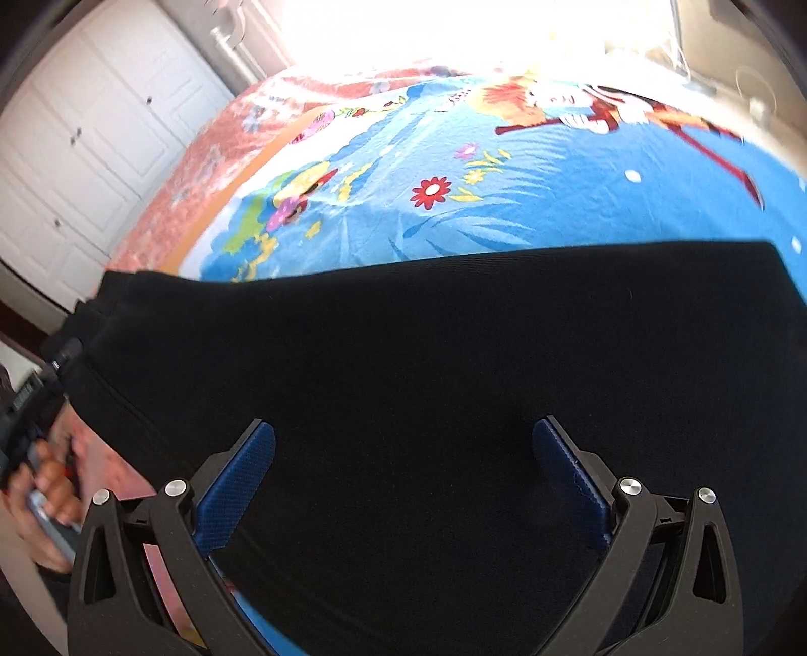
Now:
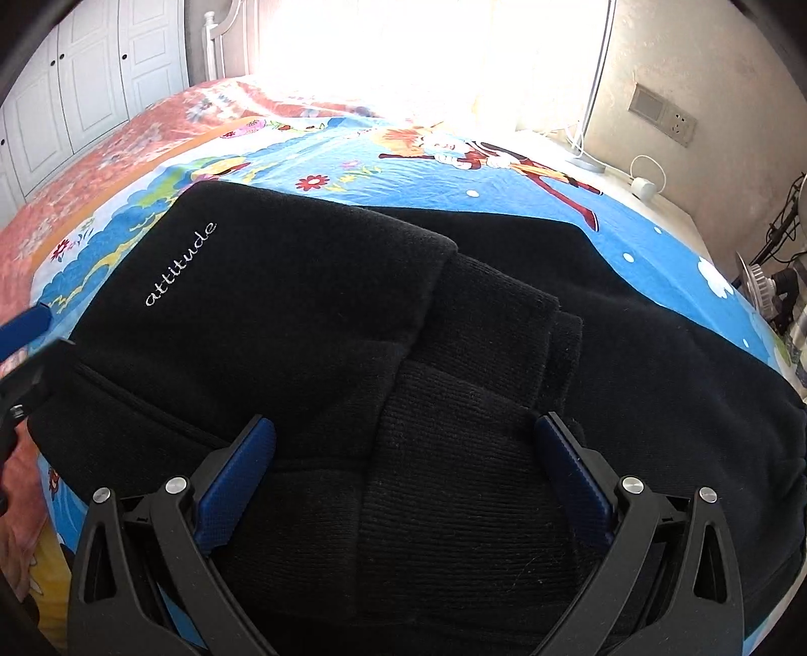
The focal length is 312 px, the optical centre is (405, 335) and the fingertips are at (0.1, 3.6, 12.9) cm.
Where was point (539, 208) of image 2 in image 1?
[706, 183]
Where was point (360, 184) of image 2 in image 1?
[495, 184]
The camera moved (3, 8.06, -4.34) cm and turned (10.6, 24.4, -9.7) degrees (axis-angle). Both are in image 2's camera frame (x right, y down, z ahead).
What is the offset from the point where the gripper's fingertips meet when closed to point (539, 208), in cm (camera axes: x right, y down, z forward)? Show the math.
Match in image 1: (706, 183)
Lens distortion: too large to triangulate
Estimated depth ≈ 27.5 cm
Right of the camera ≈ 13.6 cm
Down from the camera ≈ -12.9 cm
Offset = (right, down, depth) - fingertips = (13.6, -12.9, 27.5) - (0.1, 3.6, 12.9) = (13.5, -16.5, 14.6) cm
Between the fingers? no
